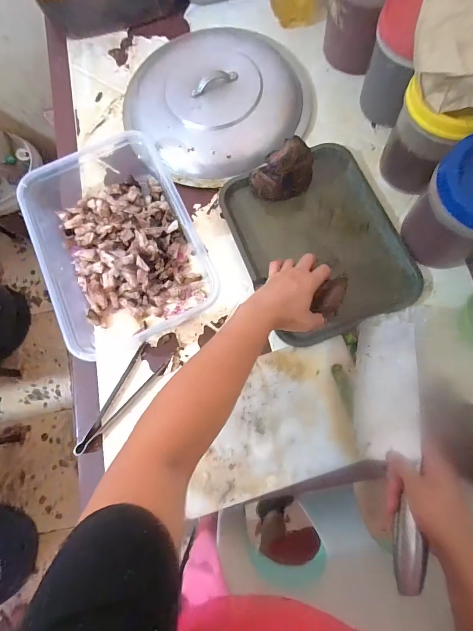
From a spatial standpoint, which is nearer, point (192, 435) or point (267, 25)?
point (192, 435)

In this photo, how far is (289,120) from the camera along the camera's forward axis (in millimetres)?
639

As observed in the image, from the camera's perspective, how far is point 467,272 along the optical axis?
0.56 meters

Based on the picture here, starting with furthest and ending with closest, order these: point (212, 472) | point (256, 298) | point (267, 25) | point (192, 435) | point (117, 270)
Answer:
1. point (267, 25)
2. point (117, 270)
3. point (212, 472)
4. point (256, 298)
5. point (192, 435)

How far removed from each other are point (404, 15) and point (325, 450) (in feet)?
2.12

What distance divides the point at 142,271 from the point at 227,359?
279 millimetres

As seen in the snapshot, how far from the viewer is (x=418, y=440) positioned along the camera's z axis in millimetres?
391

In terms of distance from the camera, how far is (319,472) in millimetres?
488

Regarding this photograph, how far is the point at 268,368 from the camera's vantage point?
54.1cm

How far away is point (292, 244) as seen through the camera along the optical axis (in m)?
0.58

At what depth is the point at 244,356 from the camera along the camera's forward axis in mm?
378

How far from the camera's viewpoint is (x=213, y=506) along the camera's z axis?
1.604ft

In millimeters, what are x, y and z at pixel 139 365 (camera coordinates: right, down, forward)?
(-166, 86, 563)

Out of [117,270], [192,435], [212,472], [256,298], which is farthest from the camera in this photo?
[117,270]

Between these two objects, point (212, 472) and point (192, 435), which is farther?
point (212, 472)

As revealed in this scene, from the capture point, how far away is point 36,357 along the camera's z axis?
4.163 feet

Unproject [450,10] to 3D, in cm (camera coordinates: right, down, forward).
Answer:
(26.0, -37.0, 39.9)

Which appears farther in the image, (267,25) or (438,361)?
(267,25)

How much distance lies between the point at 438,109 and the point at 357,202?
0.17m

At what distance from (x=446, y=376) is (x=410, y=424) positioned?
8.66 inches

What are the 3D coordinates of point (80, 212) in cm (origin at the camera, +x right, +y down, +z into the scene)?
(-29.8, -19.6, 62.9)

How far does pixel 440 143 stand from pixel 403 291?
0.22 meters

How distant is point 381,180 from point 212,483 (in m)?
0.60
